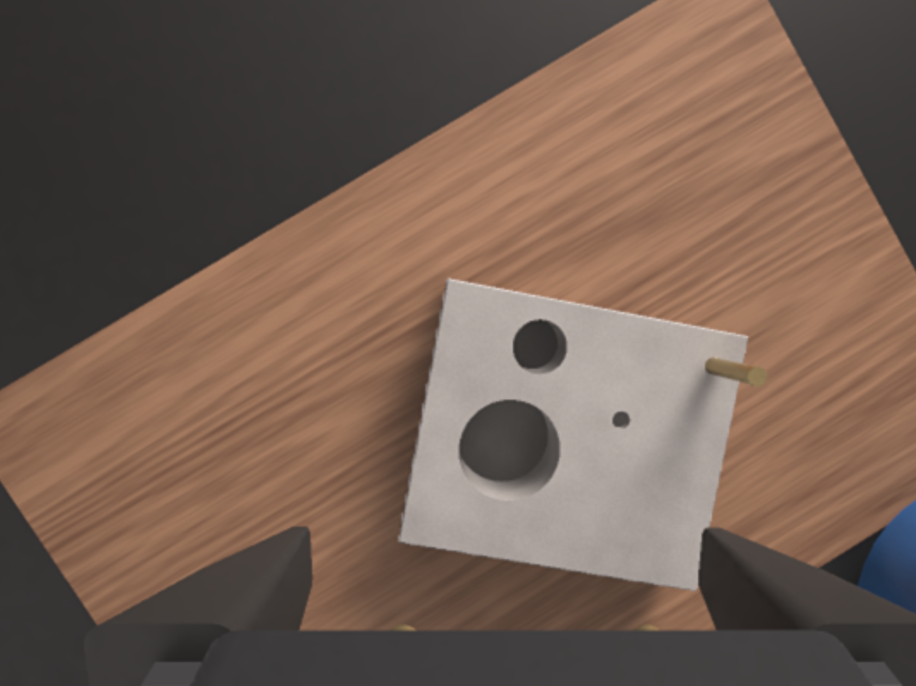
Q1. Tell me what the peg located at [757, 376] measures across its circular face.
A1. 0.6 cm.

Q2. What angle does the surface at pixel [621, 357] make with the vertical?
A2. 90 deg.

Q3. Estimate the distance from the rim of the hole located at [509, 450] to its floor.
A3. 2.7 cm.

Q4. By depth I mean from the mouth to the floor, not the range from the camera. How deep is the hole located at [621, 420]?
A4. 0.4 cm.

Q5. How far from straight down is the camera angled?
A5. 4 deg.

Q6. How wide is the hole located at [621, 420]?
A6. 0.6 cm.

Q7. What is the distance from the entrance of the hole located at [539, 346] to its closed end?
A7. 2.0 cm.

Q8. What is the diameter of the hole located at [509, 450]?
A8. 3.5 cm.

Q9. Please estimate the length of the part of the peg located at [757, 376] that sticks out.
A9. 3.6 cm.

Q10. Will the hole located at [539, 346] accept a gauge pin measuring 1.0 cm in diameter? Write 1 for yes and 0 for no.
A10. 1

